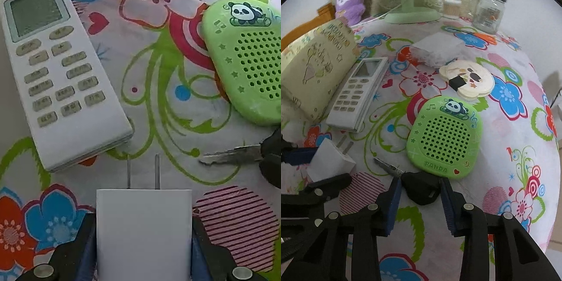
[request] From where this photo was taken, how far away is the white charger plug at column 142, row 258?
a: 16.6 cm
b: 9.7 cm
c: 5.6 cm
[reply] b: 9.7 cm
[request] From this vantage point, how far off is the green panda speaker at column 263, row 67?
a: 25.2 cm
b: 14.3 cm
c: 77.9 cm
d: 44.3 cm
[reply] b: 14.3 cm
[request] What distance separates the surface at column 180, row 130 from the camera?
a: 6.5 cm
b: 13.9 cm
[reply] b: 13.9 cm
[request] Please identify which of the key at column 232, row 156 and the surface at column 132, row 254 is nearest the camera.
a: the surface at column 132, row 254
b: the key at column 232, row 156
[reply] a: the surface at column 132, row 254
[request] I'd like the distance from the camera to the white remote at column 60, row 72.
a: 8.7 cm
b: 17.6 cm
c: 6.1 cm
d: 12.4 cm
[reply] d: 12.4 cm
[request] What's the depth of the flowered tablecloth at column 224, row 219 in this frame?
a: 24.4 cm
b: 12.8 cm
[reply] b: 12.8 cm
